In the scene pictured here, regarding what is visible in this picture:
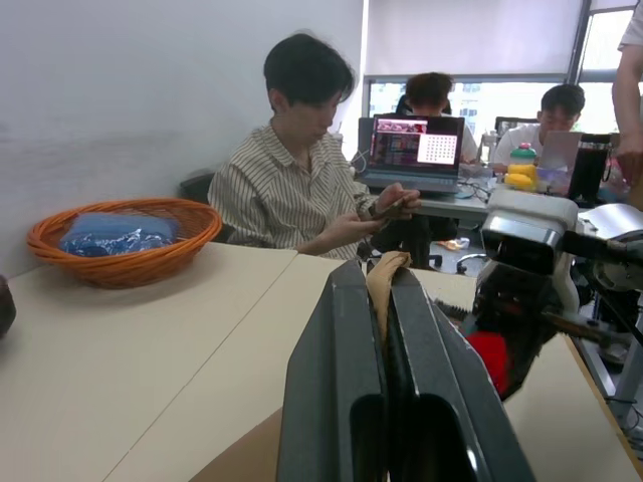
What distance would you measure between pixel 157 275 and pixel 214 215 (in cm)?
26.6

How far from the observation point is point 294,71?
33.46 inches

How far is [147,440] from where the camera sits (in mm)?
339

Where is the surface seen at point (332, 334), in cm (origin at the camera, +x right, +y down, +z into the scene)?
(0.2, 1.6, 6.7)

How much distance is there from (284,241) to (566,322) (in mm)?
765

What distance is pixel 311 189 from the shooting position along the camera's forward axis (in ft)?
3.263

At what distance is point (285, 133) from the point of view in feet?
3.060

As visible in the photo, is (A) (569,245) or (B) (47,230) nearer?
(A) (569,245)

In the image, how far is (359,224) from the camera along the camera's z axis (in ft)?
3.033

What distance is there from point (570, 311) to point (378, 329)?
223mm

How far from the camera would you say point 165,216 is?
873 mm

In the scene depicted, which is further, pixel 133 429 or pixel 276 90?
pixel 276 90

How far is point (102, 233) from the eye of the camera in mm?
627

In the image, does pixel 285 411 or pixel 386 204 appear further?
pixel 386 204

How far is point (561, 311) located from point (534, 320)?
0.72 inches

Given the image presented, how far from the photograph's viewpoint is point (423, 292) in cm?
7.6

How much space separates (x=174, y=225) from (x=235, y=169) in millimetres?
191

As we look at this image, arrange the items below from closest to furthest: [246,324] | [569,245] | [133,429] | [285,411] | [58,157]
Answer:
[285,411], [569,245], [133,429], [246,324], [58,157]

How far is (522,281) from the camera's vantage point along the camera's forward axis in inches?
8.99

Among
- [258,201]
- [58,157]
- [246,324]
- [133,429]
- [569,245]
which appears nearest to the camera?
[569,245]

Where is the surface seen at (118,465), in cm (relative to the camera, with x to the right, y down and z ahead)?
(-16.2, 17.8, 31.3)

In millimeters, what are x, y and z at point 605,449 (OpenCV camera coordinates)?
(248, 182, 345)

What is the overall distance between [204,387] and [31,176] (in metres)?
0.484
